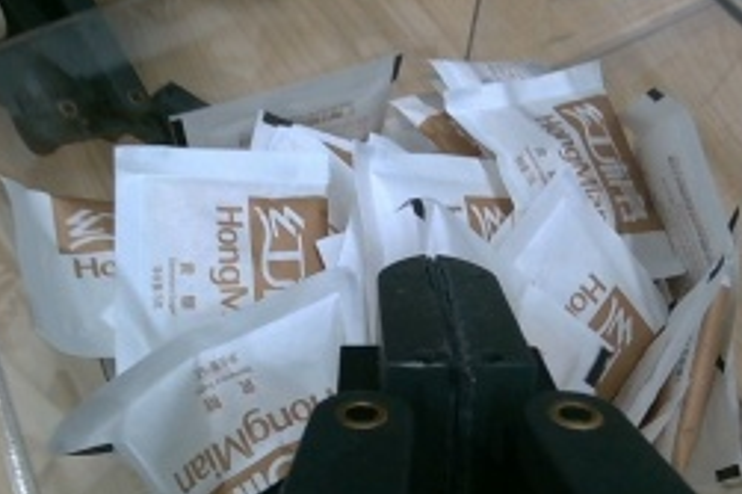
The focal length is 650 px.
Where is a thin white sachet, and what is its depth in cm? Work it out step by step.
Position in the image: (223, 211)
Opposite edges: (119, 257), (317, 257)
Span in the image = 317 - 119 = 198 px
Actual span ≈ 4.4 cm
Distance from the camera = focal length × actual span / span in the image = 650 × 4.4 / 198 = 14.4 cm
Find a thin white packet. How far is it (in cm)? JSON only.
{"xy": [63, 226], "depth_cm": 15.3}
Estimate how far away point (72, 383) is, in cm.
12.7
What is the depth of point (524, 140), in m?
0.167
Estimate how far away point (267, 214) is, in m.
0.151
